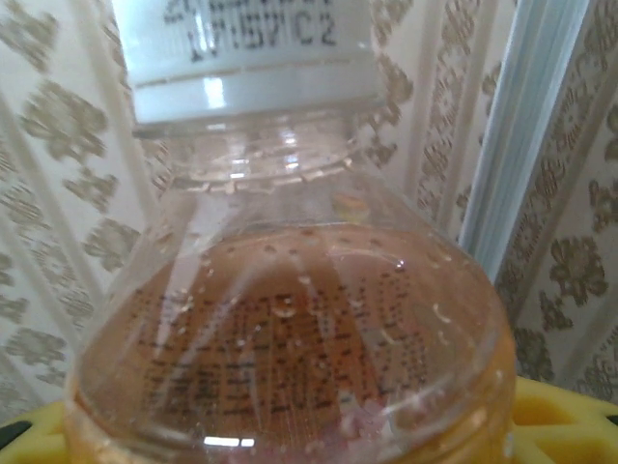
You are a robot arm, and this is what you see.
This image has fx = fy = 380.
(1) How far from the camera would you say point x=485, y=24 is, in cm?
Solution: 34.1 cm
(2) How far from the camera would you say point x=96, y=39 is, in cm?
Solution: 29.2 cm
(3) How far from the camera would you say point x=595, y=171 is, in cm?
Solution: 31.8 cm
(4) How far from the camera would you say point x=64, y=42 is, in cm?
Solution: 28.9 cm
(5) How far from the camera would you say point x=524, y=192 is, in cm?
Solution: 40.6 cm
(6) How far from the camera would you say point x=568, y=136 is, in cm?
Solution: 34.0 cm
